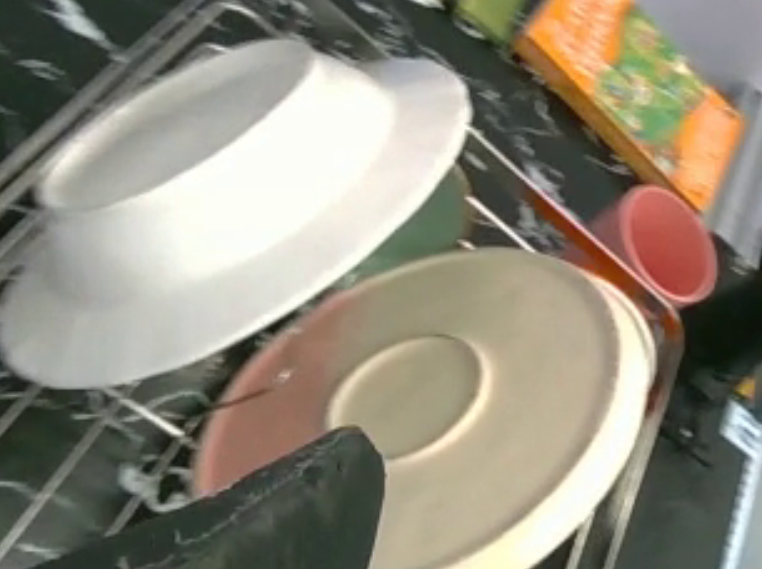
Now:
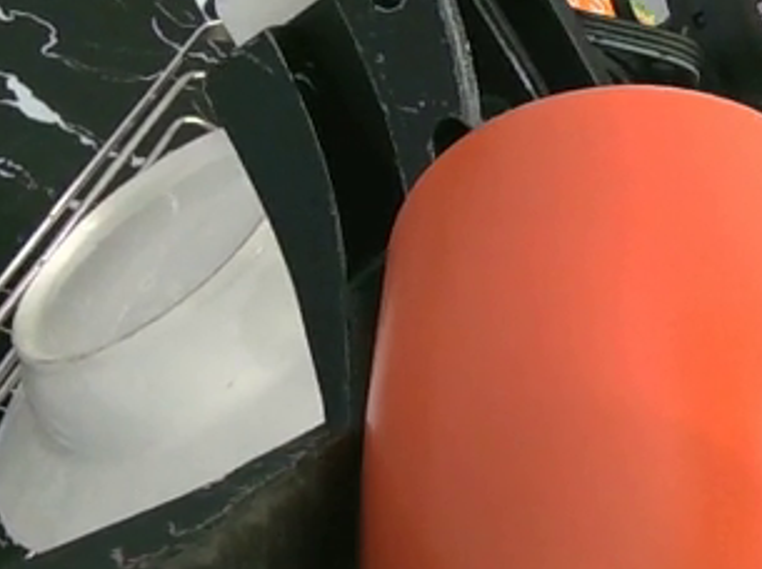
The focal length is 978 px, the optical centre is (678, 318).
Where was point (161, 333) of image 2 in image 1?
[172, 193]
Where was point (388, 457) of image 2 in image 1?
moved
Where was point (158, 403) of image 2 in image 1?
[161, 255]
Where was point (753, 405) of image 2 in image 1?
moved
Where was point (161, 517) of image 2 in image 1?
on the gripper
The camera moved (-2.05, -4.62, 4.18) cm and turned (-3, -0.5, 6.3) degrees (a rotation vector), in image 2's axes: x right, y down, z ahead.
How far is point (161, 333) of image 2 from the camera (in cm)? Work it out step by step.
In image 1: (172, 193)
Lens distortion: small
Corrected for the turn = (172, 193) rotated by (3, 0.5, -6.3) degrees = (166, 198)
Shift in y = 198 - 333 = -135 px
Pixels from centre = 198 - 318 = -120 px
Depth = (focal length * move down - pixels from centre * move ahead) / shift = (978 * (-4.62) - (-120) * 4.18) / (-135) = (-4518.36 - (-501.6)) / (-135) = -4016.76 / (-135) = 29.8 cm
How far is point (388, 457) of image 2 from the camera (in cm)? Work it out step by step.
In image 1: it moved, so can't triangulate
Estimated depth: about 11.9 cm
